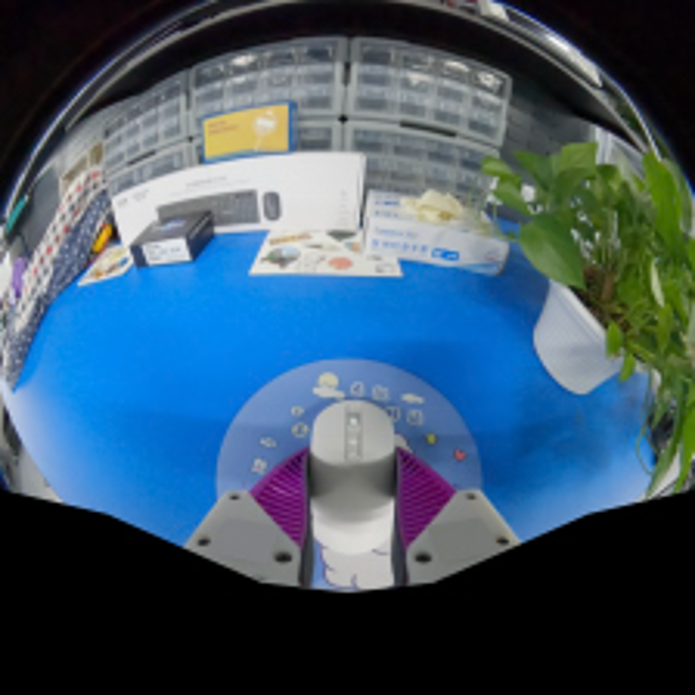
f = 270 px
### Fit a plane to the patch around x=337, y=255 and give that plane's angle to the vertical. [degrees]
90°

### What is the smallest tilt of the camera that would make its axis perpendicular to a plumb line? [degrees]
51°

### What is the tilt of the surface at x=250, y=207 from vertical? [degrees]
2°

